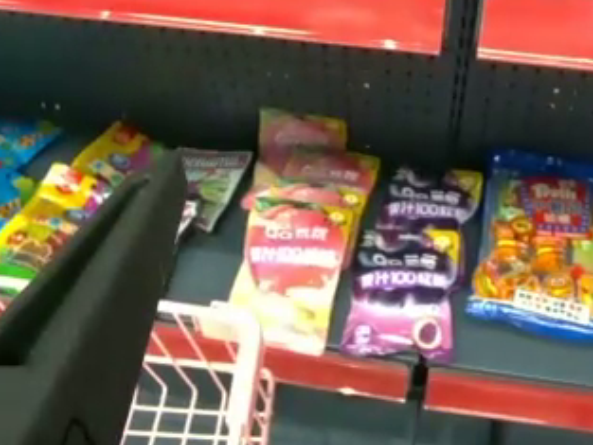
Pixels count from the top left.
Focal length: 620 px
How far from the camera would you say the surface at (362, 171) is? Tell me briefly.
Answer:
The surface at (362, 171) sits 73.2 centimetres from the camera.
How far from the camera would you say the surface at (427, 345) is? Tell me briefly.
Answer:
The surface at (427, 345) sits 58.3 centimetres from the camera.
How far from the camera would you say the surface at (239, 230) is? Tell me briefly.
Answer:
The surface at (239, 230) sits 71.7 centimetres from the camera.
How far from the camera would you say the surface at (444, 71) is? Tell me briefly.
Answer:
The surface at (444, 71) sits 65.5 centimetres from the camera.
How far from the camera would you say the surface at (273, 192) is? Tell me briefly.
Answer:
The surface at (273, 192) sits 70.9 centimetres from the camera.
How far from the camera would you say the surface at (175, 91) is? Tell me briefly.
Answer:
The surface at (175, 91) sits 78.1 centimetres from the camera.
